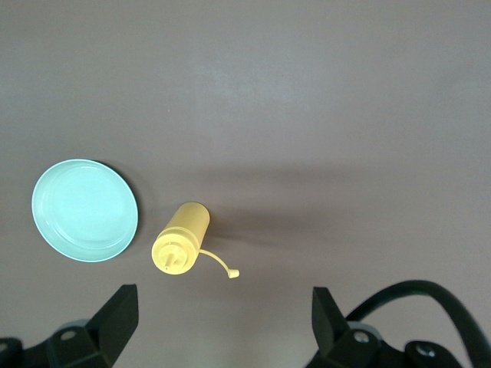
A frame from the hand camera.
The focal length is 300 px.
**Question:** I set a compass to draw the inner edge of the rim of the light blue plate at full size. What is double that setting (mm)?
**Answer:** approx. 183 mm

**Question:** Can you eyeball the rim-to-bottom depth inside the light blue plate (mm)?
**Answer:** approx. 18 mm

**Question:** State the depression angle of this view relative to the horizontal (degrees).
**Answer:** approx. 78°

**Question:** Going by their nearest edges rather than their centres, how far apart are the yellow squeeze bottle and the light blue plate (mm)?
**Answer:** approx. 88 mm

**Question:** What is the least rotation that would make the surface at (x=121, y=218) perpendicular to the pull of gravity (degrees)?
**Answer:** approx. 11°

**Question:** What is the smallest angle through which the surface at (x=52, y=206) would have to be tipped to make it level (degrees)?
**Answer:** approx. 16°

